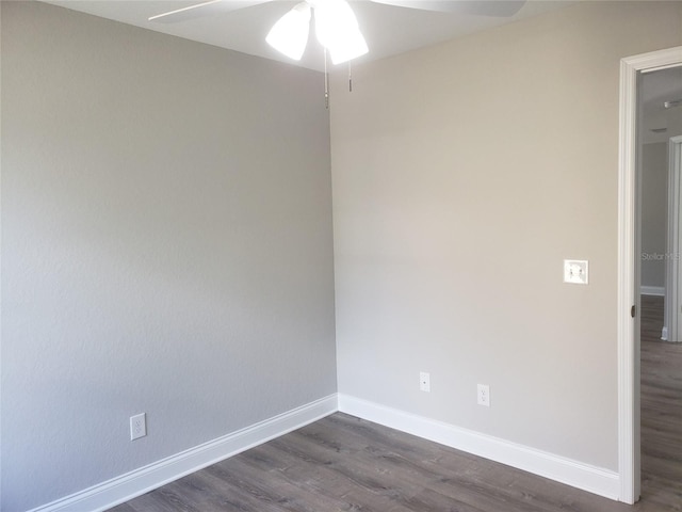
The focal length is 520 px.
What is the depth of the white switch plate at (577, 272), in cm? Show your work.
Endpoints: (563, 271), (588, 271)
Actual span ≈ 12.6 cm
Apparent span = 588 - 563 = 25 px
Depth = focal length · actual span / apparent span = 520 · 12.6 / 25 = 262.1 cm
